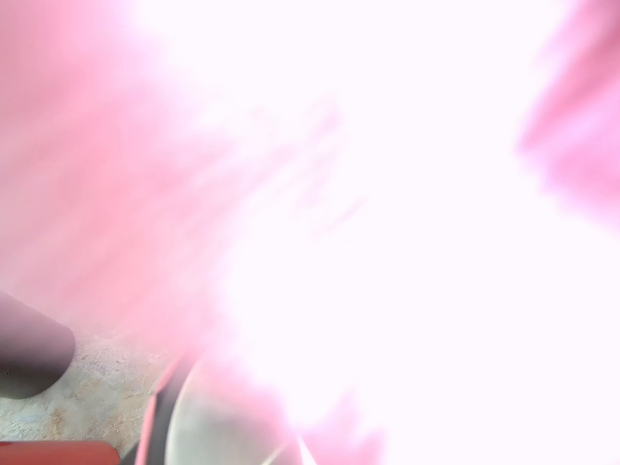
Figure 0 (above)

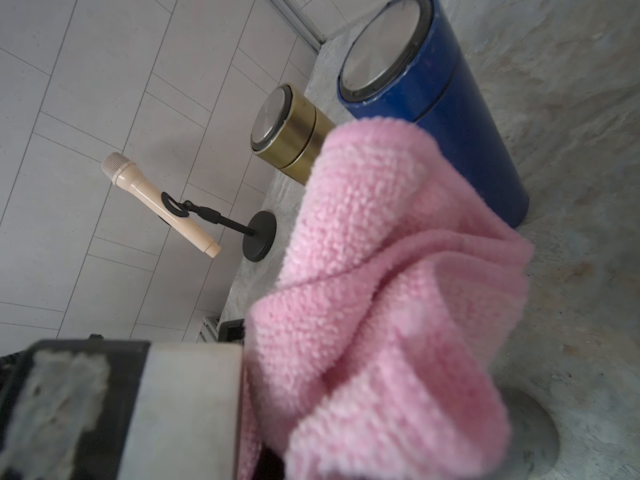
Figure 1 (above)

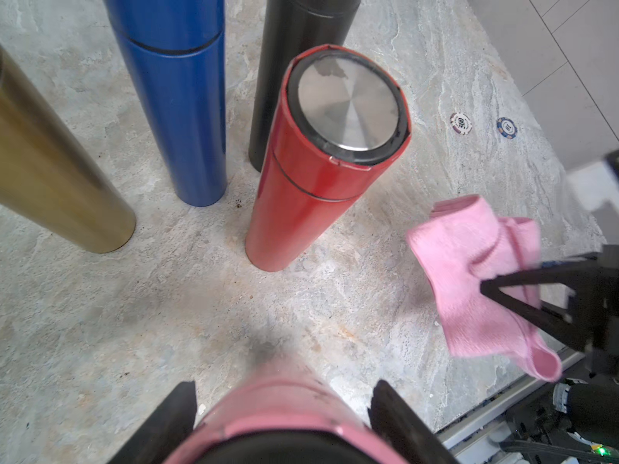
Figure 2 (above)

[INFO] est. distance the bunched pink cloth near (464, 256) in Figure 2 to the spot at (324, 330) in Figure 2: 0.17 m
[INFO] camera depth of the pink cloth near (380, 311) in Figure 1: 0.06 m
